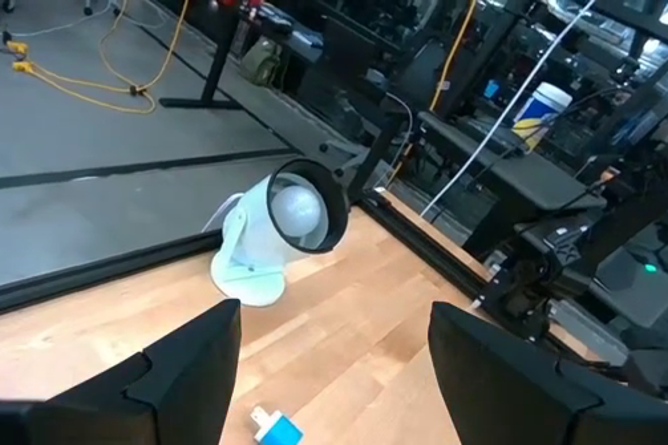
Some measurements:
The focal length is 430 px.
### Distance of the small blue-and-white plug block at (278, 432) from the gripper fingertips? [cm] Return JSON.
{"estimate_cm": 32.8}

